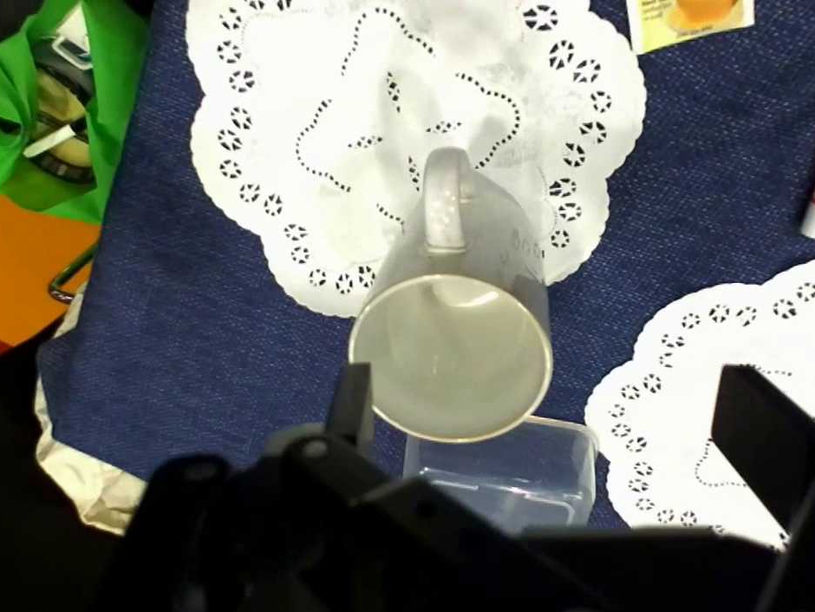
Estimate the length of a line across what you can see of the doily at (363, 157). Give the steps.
Physical size ≈ 24.0 cm
Endpoints: (193, 157), (624, 157)
Size in pixels = 624 - 193 = 431 px
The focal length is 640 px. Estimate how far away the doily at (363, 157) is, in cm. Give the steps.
Distance from the camera = focal length × physical size / size in pixels = 640 × 24.0 / 431 = 35.6 cm
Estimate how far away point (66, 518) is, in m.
0.67
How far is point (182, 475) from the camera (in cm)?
10.5
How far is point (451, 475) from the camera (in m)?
0.39
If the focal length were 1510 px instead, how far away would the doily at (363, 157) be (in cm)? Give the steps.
Distance from the camera = focal length × physical size / size in pixels = 1510 × 24.0 / 431 = 84.1 cm
